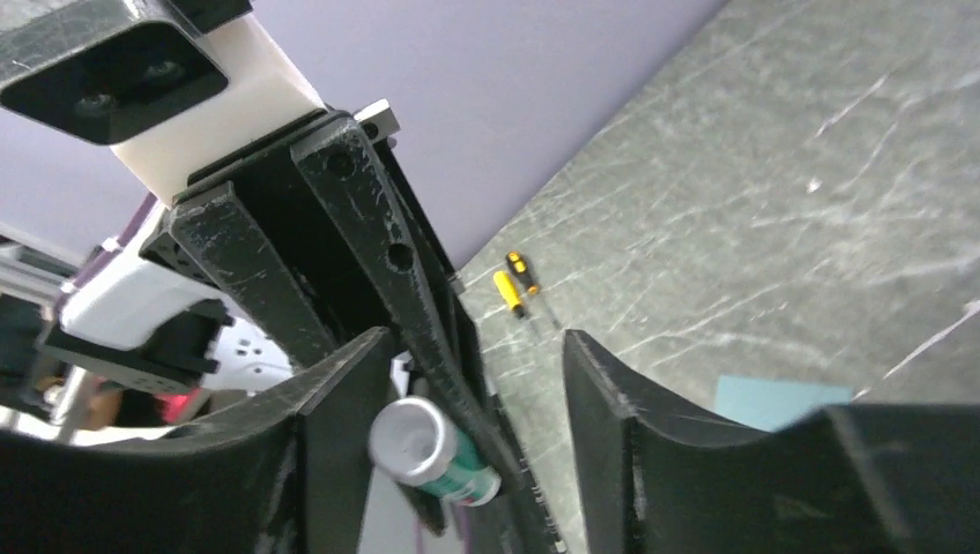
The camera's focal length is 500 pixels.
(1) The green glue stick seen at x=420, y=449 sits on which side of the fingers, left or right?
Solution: Left.
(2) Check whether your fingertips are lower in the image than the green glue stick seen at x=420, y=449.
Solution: No.
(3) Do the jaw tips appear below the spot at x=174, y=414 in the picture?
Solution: No.
